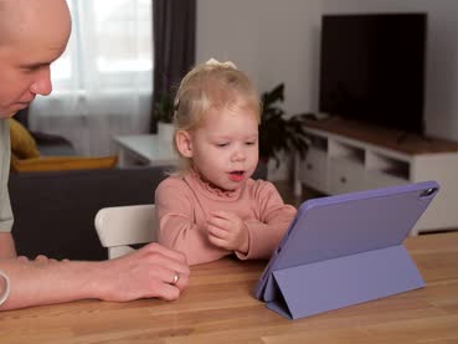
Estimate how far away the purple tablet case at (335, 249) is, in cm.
113.9
